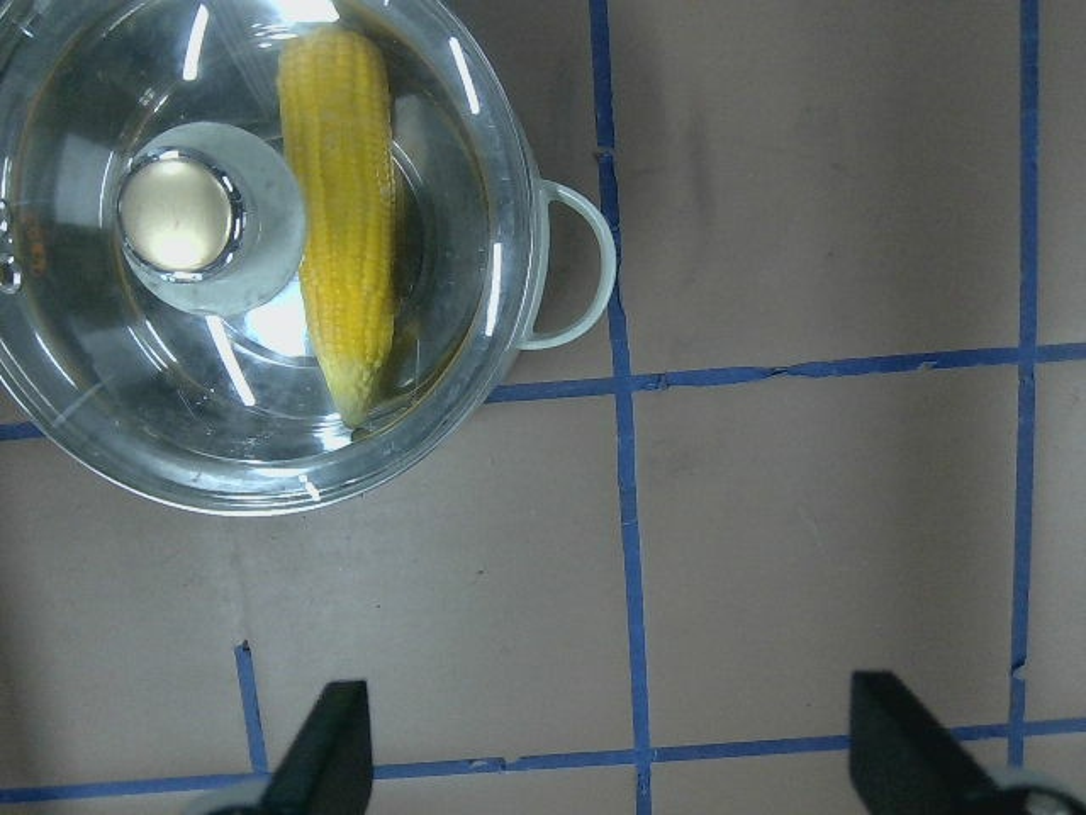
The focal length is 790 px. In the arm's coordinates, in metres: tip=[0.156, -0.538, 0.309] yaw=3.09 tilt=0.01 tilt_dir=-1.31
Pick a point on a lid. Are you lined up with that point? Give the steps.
Lid: pixel (156, 343)
Going straight down, the gripper lands at: (573, 460)
Error right in the image ≈ -0.203 m
Error up in the image ≈ 0.074 m
Image right, in the arm's axes = (cos(yaw), sin(yaw)) = (cos(3.09), sin(3.09)) = (-0.999, 0.052)
Image up, in the arm's axes = (-sin(yaw), cos(yaw)) = (-0.052, -0.999)
Move = error right × image right + error up × image up = -0.203 × (-0.999, 0.052) + 0.074 × (-0.052, -0.999) = (0.199, -0.084) m
Goal = tip + move = (0.156, -0.538) + (0.199, -0.084) = (0.355, -0.622) m
Distance to move = √(0.199² + (-0.084)²) = 0.216 m
Lined up (within 0.02 m)? 0.216 ≥ 0.02, so no
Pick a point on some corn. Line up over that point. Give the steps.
Corn: pixel (333, 84)
Going straight down, the gripper lands at: (573, 460)
Error right in the image ≈ -0.104 m
Error up in the image ≈ 0.184 m
Image right, in the arm's axes = (cos(yaw), sin(yaw)) = (cos(3.09), sin(3.09)) = (-0.999, 0.052)
Image up, in the arm's axes = (-sin(yaw), cos(yaw)) = (-0.052, -0.999)
Move = error right × image right + error up × image up = -0.104 × (-0.999, 0.052) + 0.184 × (-0.052, -0.999) = (0.094, -0.189) m
Goal = tip + move = (0.156, -0.538) + (0.094, -0.189) = (0.250, -0.727) m
Distance to move = √(0.094² + (-0.189)²) = 0.211 m
Lined up to begin with (within 0.02 m)? 0.211 ≥ 0.02, so no
